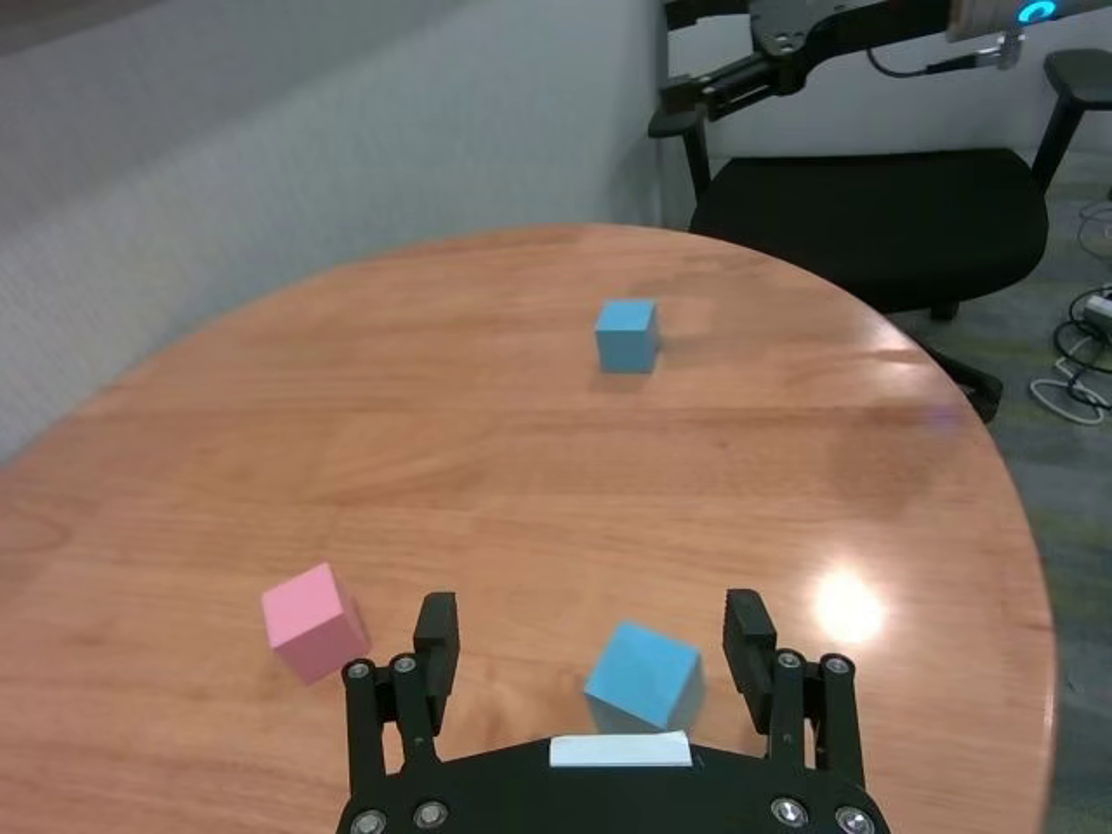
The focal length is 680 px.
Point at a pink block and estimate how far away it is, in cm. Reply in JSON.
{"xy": [315, 624], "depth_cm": 26.5}
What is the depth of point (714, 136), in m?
1.28
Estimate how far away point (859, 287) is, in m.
0.98
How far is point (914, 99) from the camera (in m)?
1.13
